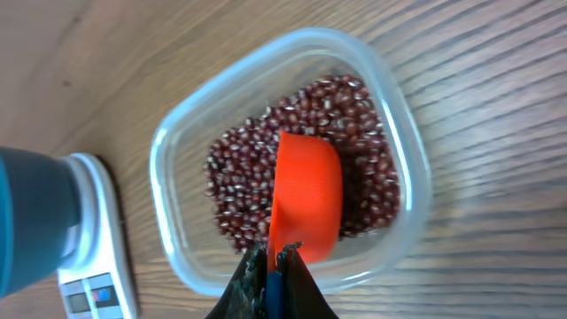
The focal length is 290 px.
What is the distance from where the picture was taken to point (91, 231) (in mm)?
329

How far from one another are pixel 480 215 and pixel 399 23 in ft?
0.40

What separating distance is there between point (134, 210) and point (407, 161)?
32.4cm

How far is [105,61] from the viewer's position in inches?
14.89

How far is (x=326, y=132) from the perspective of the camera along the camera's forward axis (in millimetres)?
164

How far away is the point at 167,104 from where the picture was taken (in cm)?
30.4

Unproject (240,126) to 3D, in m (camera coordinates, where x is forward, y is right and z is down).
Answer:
(0.197, -0.028, -0.022)

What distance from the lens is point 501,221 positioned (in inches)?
5.81

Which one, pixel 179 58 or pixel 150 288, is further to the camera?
pixel 150 288

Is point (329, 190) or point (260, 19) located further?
point (260, 19)

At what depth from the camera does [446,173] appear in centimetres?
16.2

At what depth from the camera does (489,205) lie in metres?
0.15

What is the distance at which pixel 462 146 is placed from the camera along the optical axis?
158mm

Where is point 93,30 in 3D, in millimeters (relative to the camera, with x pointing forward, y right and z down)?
(400, -263, -179)

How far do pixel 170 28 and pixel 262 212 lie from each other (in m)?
0.23

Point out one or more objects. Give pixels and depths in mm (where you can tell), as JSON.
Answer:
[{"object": "clear plastic tub", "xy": [400, 115]}, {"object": "red beans", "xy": [239, 191], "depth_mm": 197}]

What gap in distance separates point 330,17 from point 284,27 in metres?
0.04

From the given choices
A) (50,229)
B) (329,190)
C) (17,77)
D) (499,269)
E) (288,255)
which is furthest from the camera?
(17,77)
